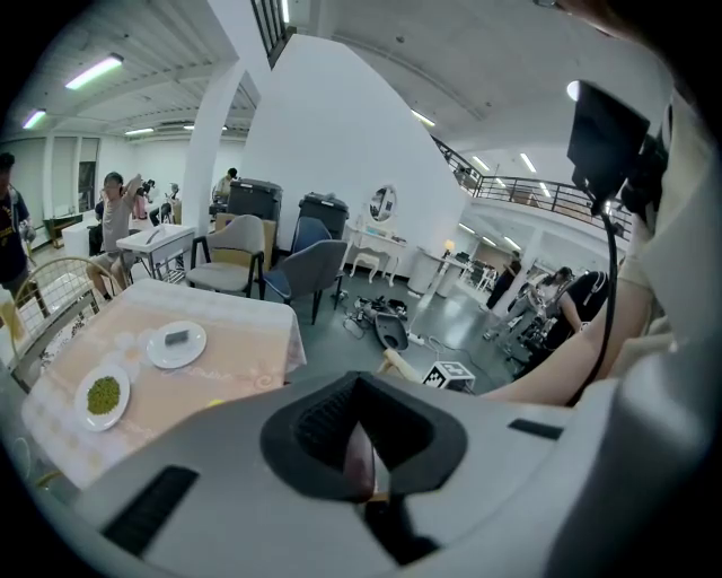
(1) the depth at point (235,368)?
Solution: 1.0 ft
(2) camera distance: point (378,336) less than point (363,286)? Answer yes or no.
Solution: yes
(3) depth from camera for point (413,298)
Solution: 9.0 ft
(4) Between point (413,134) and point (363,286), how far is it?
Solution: 8.5 ft
